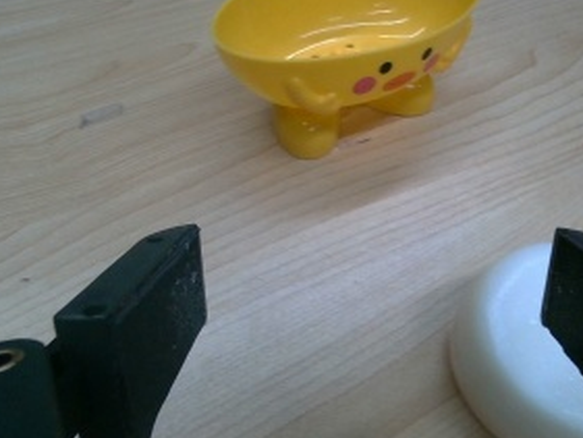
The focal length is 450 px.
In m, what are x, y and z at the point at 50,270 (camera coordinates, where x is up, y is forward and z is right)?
(-0.020, 0.180, -0.092)

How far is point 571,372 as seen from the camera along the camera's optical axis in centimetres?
11.5

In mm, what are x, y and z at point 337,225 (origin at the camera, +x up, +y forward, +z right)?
(-3, 190, 20)

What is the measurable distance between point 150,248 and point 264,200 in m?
0.114

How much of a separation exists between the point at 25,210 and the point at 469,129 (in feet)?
0.684

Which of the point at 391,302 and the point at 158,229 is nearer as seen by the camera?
the point at 391,302

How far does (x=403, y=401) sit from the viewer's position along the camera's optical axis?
146 millimetres

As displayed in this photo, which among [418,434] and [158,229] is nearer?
[418,434]

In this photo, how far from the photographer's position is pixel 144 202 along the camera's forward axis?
0.200 metres

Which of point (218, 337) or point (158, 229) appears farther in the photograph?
point (158, 229)

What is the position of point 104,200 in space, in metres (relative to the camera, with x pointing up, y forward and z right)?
(0.008, 0.201, -0.080)

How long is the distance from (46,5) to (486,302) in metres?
0.310

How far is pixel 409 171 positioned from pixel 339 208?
1.61 inches

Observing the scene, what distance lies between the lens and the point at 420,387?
14.9 centimetres

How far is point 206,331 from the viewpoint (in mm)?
164

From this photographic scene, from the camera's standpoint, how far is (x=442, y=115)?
0.758 feet

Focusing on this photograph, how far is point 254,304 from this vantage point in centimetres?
17.0

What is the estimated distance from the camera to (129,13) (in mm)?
290

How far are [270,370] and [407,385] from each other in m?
0.047

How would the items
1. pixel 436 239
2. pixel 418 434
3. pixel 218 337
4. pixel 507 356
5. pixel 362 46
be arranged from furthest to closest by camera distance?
1. pixel 362 46
2. pixel 436 239
3. pixel 218 337
4. pixel 418 434
5. pixel 507 356

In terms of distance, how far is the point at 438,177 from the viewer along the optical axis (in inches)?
8.09

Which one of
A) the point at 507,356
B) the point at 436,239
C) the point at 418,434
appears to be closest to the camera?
the point at 507,356

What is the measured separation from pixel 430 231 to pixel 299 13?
4.77 inches
